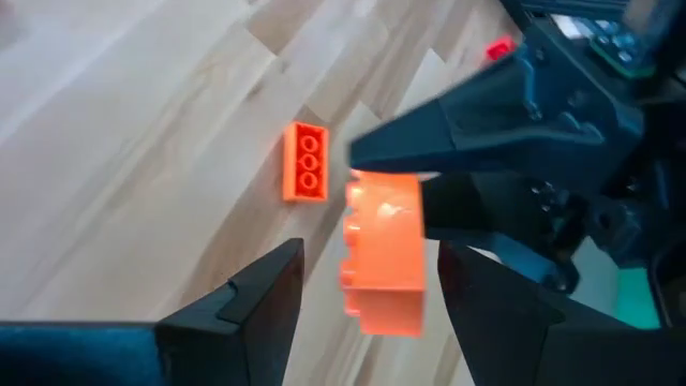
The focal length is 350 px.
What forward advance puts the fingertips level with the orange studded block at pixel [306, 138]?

0.201 m or so.

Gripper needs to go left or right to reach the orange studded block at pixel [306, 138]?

Hmm, left.

